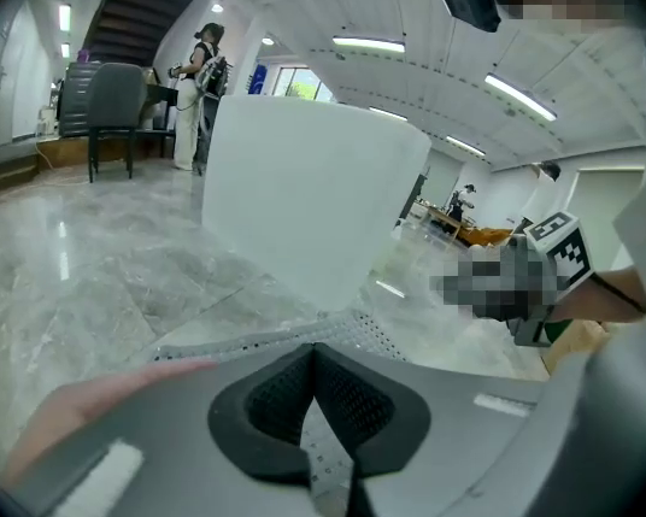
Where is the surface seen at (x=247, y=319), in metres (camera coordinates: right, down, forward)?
(-0.202, 0.167, 0.456)

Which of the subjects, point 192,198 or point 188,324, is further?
point 192,198

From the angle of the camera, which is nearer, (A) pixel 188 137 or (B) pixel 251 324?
(B) pixel 251 324

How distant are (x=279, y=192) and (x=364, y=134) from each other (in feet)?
0.935

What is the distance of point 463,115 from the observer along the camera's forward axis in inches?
114.24

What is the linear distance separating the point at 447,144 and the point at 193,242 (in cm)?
741.5

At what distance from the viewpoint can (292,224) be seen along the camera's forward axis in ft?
1.747

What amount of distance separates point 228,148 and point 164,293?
0.522m

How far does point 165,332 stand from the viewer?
12.89 inches

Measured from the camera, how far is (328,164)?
0.428 metres

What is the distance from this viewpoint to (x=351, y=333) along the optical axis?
1.783 feet

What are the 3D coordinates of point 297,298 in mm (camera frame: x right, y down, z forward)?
(-86, 133, 594)

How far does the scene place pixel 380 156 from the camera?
1.221ft

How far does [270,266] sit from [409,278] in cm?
81.7

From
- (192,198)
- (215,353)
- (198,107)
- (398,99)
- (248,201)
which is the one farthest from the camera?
(398,99)

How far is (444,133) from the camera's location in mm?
4300

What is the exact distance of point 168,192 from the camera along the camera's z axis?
0.920 m

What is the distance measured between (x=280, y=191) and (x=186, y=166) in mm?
1733

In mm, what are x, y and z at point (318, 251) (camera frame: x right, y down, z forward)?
(-12, -21, 525)

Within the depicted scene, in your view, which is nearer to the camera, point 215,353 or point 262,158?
point 215,353

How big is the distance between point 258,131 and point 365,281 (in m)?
0.737

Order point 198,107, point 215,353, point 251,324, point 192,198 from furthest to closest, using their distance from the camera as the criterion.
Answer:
point 198,107, point 192,198, point 251,324, point 215,353

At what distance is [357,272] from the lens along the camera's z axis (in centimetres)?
51.1
